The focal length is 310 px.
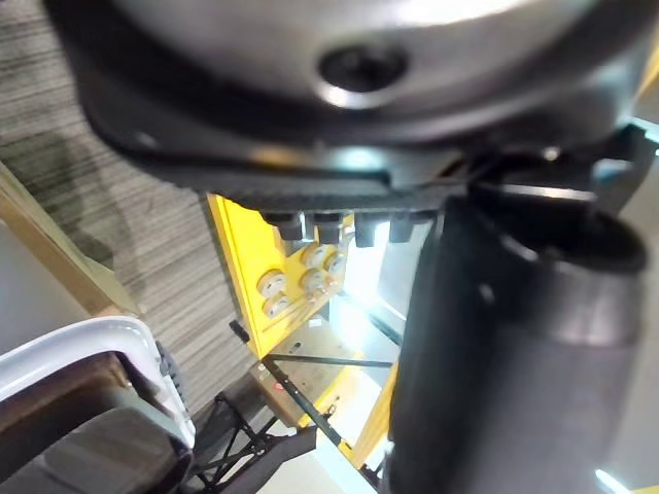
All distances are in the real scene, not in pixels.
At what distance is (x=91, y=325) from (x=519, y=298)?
1.132 ft

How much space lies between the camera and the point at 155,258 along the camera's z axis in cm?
93.0

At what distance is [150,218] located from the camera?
841mm

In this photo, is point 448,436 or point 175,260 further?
point 175,260

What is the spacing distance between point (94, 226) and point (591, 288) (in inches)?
37.60

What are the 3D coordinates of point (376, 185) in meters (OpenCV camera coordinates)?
(0.006, -0.015, 0.057)

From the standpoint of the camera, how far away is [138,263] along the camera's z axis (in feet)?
2.937

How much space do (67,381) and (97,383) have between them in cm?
2.3

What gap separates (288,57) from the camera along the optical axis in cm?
4.0

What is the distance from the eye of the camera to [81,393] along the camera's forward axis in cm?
26.8

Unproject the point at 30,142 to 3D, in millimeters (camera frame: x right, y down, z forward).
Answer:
(-593, -237, 566)

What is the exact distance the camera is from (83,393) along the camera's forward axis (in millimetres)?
270

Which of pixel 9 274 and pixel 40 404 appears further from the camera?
pixel 9 274

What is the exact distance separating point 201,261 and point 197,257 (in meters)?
0.029

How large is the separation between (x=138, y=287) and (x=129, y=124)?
108.0cm

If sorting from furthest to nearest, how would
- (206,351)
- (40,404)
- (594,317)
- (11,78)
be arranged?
(206,351)
(11,78)
(40,404)
(594,317)

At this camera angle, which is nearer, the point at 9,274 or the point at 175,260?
the point at 9,274

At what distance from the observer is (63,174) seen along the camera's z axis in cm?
63.6

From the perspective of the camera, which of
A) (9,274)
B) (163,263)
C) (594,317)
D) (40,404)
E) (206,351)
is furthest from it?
(206,351)

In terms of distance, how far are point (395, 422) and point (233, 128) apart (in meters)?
0.069

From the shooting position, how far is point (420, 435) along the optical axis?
0.206ft

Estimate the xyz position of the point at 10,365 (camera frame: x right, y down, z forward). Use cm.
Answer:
(-26.2, 7.8, 23.5)

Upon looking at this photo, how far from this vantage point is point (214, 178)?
0.183 feet
